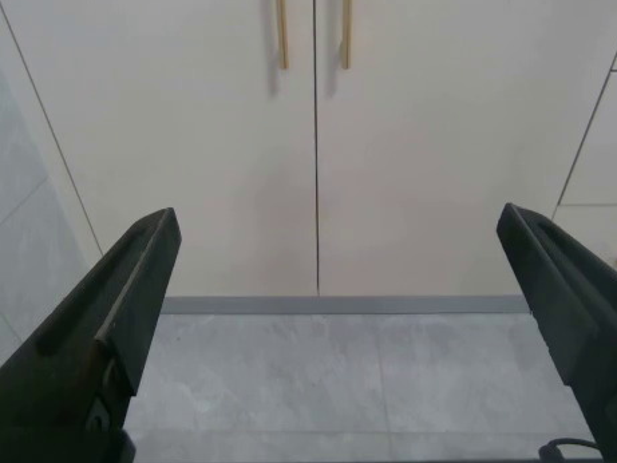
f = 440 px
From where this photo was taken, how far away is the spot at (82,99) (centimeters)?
Looks like 62.9 centimeters.
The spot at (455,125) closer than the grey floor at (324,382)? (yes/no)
yes
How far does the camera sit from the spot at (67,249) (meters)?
It's roughly 0.759 meters from the lens.
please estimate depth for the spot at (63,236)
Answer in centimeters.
Approximately 75.1 centimeters.
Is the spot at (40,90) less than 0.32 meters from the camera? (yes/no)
no
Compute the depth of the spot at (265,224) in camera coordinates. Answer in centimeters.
Estimated at 76.6 centimeters.
